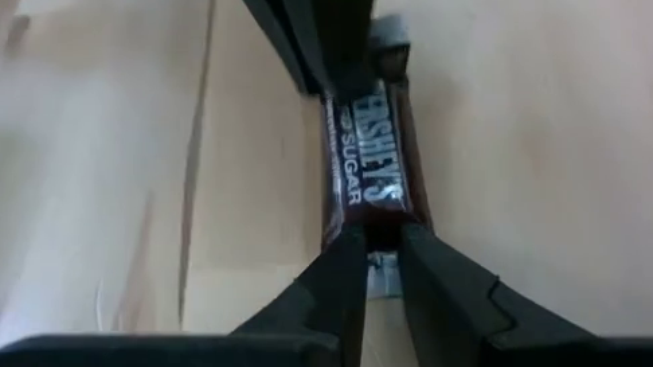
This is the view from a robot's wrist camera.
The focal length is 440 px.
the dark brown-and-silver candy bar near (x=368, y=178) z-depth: 11cm
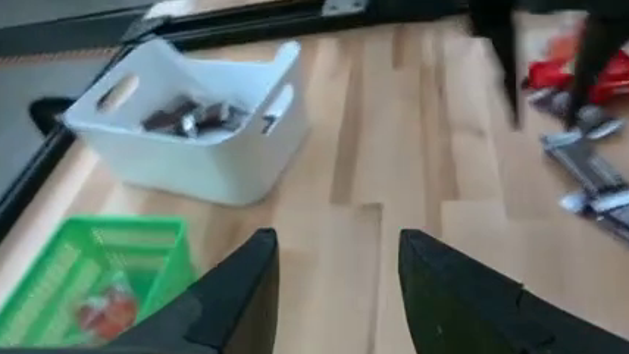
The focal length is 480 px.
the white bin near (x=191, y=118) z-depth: 48cm
